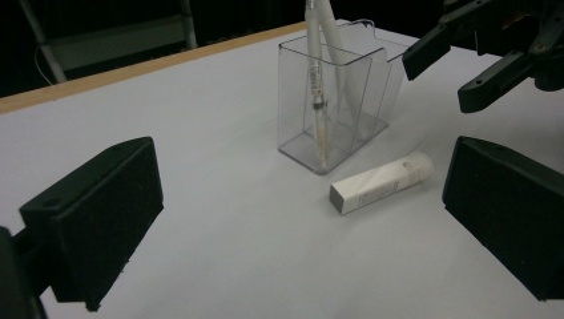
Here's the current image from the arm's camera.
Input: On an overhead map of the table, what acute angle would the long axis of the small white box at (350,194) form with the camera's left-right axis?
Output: roughly 23°
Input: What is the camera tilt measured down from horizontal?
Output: roughly 39°
